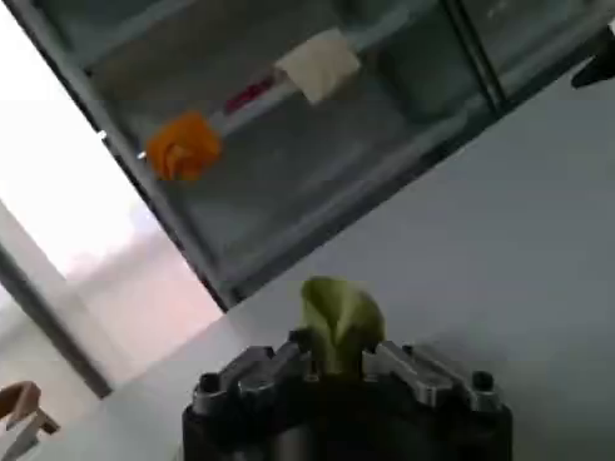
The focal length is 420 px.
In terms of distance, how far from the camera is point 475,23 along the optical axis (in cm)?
164.6

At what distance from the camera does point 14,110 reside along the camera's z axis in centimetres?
151.1

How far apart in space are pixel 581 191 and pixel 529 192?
0.057 metres

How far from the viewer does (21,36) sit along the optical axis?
58.01 inches

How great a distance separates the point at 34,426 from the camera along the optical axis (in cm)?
72.1

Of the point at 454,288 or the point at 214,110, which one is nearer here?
the point at 454,288

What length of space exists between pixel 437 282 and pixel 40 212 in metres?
1.672

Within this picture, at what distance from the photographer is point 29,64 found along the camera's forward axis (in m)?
1.495

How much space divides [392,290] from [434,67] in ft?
4.442

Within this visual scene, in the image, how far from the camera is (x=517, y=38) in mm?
1696

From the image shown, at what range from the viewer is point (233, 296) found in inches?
59.11

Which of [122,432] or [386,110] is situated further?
[386,110]

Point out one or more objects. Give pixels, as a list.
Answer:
- green cloth (342, 323)

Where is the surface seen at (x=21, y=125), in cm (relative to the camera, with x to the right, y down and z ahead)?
(-105.8, -38.7, 152.3)

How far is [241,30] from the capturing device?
1.473 m

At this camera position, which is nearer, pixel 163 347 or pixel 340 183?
pixel 340 183

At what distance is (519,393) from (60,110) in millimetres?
1755

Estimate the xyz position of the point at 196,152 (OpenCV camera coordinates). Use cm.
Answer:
(-29.4, -20.6, 109.2)
